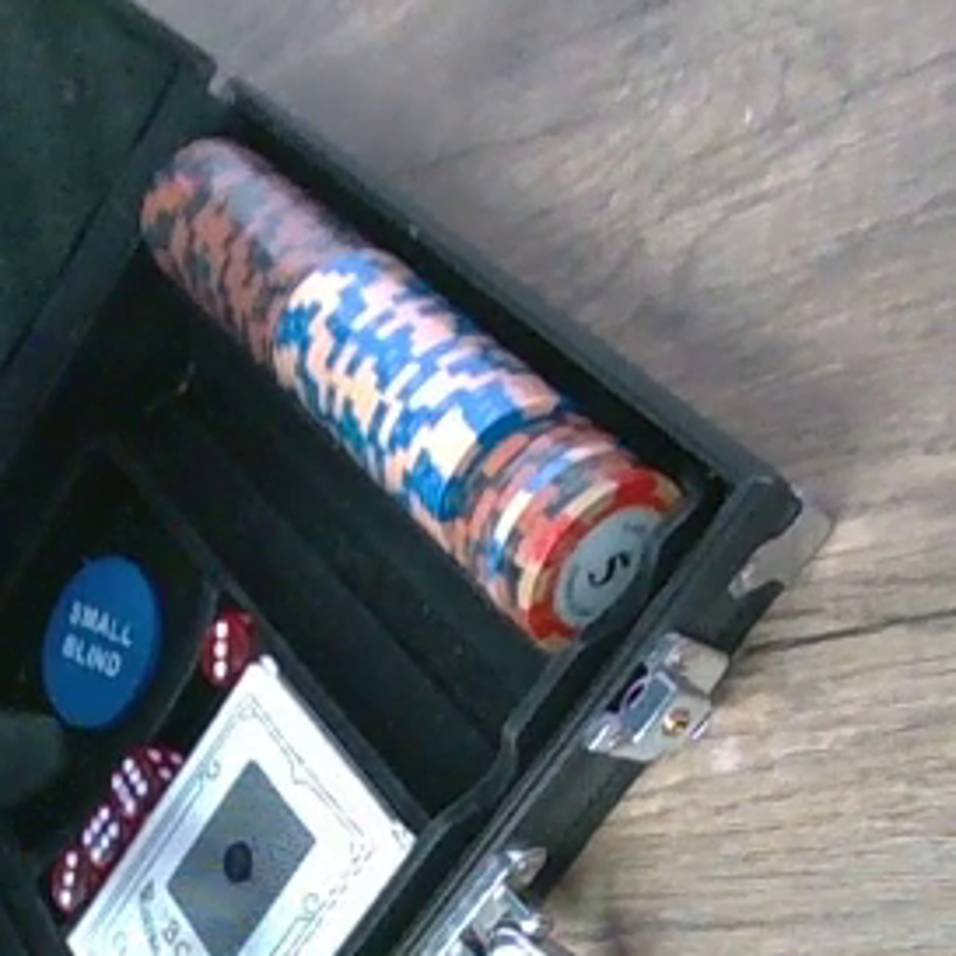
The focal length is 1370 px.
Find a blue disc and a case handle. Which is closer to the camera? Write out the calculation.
Blue disc: at (99, 649), depth ≈ 38.0 cm
Case handle: at (502, 943), depth ≈ 26.5 cm
Comparison: 26.5 < 38.0
Answer: case handle
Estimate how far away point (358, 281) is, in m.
0.295
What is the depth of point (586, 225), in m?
0.315
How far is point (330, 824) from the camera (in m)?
0.293
